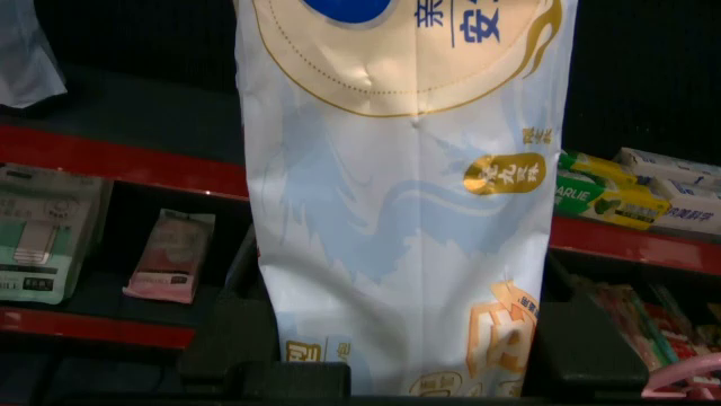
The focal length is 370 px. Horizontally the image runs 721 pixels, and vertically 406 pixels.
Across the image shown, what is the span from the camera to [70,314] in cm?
64.1

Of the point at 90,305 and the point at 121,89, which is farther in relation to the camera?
the point at 90,305

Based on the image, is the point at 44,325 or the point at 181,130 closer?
the point at 181,130

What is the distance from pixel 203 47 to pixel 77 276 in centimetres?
48.9

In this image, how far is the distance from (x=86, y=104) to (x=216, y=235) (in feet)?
1.369

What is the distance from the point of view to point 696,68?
60.7cm

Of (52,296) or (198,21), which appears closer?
(198,21)

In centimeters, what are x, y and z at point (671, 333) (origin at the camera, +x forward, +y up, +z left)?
(83.2, -28.5, -70.7)

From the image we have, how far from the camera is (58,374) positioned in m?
0.871

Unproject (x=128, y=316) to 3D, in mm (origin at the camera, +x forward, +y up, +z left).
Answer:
(662, -197, 408)

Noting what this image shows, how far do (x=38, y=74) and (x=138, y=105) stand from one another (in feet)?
0.304

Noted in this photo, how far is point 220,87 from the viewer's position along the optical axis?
19.92 inches

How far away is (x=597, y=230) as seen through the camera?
0.454 m

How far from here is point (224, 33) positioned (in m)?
0.485

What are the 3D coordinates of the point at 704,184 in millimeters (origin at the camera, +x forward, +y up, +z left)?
(499, 30, -469)

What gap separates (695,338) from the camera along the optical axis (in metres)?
0.836

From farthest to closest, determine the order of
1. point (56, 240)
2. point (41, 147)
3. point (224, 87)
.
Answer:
point (56, 240) > point (224, 87) > point (41, 147)

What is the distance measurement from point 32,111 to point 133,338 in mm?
425

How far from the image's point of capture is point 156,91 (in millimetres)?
476

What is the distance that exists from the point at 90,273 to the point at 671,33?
1.080 m

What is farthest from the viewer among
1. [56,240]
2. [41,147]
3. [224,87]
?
[56,240]

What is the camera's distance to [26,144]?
39.3 cm

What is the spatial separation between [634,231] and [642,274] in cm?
59.6
